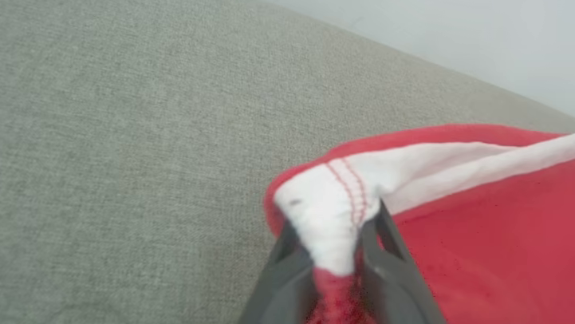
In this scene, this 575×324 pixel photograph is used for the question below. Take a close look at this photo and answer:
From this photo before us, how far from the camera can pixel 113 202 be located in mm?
148

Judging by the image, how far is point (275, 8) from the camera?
31.4cm

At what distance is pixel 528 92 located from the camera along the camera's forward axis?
1.991 ft

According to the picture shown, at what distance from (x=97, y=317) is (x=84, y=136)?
0.07 meters

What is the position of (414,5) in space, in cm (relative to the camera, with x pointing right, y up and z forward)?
(16.8, 20.7, 50.8)

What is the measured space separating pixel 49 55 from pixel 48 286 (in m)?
0.11

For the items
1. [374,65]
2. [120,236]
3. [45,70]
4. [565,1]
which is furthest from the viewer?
[565,1]

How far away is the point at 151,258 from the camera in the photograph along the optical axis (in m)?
0.14

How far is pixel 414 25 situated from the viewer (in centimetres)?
52.8

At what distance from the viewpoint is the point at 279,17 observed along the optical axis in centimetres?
30.3

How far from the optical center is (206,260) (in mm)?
145

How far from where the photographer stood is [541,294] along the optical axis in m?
0.18

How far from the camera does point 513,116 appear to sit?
1.180 feet

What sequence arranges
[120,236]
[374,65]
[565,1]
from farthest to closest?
[565,1]
[374,65]
[120,236]

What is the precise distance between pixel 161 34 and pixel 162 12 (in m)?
0.03

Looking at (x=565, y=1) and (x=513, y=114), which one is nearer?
(x=513, y=114)

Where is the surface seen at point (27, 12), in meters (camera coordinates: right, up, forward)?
(-0.124, 0.072, 0.199)

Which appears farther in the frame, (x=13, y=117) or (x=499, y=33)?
(x=499, y=33)

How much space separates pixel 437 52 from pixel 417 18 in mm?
65

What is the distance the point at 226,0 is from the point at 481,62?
1.449 ft

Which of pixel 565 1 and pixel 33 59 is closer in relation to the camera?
pixel 33 59

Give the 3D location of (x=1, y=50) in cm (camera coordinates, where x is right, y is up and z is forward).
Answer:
(-12.2, 4.7, 17.6)

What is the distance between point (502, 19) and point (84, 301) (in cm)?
59.4
